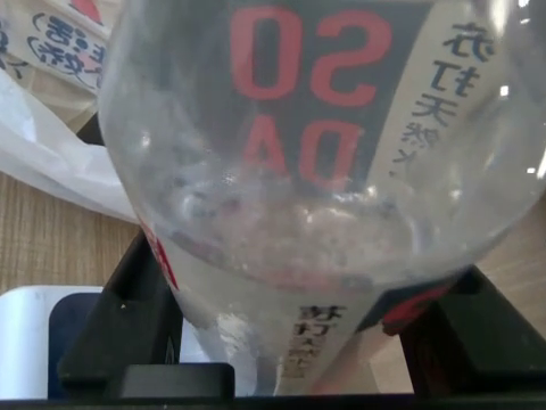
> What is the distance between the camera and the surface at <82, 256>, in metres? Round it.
Looks like 0.21 m.
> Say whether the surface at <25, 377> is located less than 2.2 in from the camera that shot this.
no
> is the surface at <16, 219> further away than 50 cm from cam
no
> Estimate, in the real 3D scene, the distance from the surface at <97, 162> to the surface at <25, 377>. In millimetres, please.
Around 99 mm, point to point.
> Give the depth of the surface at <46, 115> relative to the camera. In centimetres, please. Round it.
The surface at <46, 115> sits about 15 cm away.
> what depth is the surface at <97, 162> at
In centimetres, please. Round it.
That's 18 cm.
